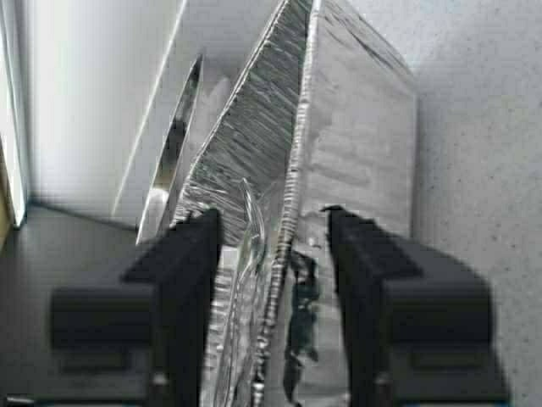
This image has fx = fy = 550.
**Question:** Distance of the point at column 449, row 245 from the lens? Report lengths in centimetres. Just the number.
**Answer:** 22.2

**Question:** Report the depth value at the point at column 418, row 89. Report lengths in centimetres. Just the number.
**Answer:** 28.8

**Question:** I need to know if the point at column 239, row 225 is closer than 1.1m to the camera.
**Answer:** yes

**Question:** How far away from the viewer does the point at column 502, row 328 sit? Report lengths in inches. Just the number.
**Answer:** 7.0

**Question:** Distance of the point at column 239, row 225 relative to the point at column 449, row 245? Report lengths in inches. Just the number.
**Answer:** 10.7

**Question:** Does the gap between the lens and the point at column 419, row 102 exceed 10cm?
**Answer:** yes

